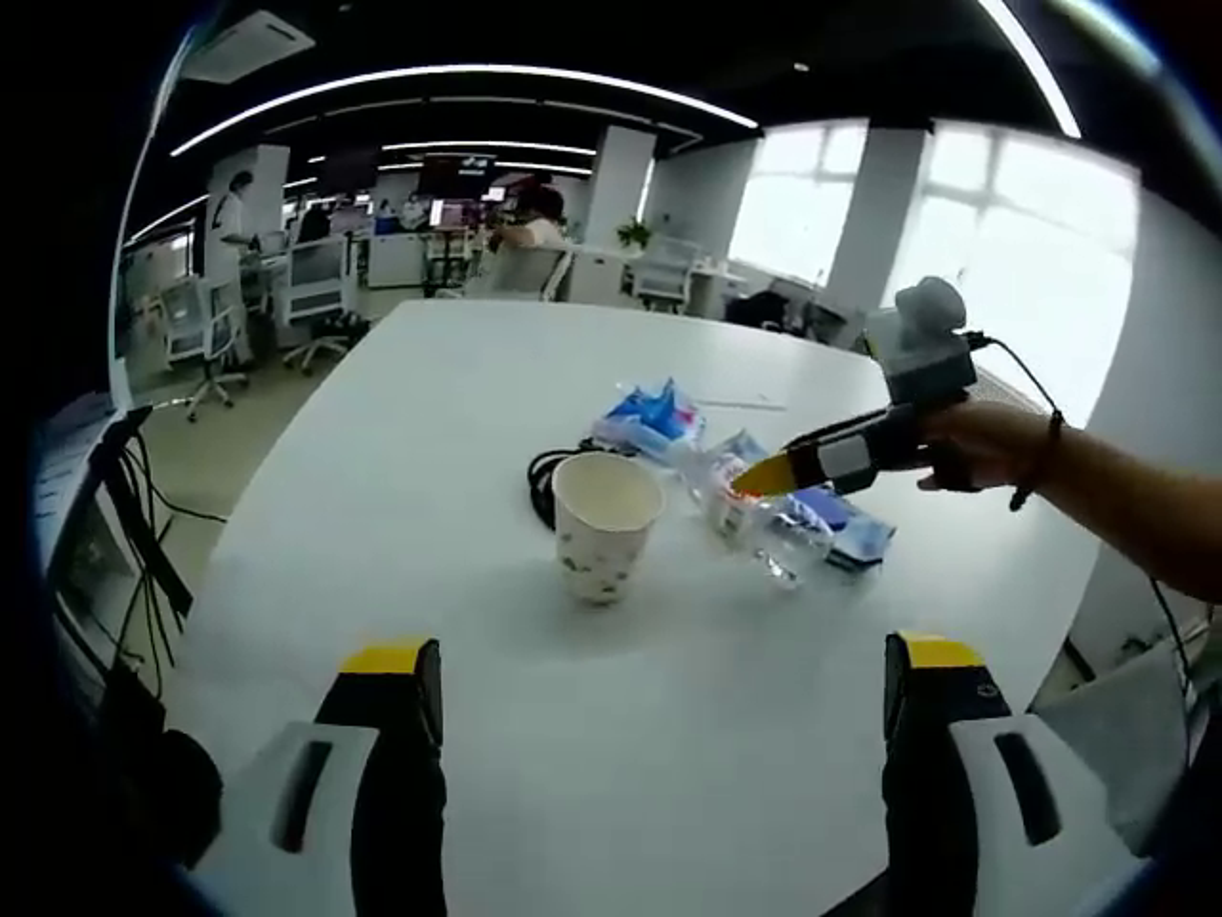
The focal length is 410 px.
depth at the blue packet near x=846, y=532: 377 millimeters
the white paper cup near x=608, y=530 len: 99 millimeters
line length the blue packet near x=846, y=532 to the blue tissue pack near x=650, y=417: 244 millimeters
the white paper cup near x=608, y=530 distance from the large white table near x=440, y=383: 403 millimeters
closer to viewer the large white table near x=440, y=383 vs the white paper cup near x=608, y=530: the white paper cup
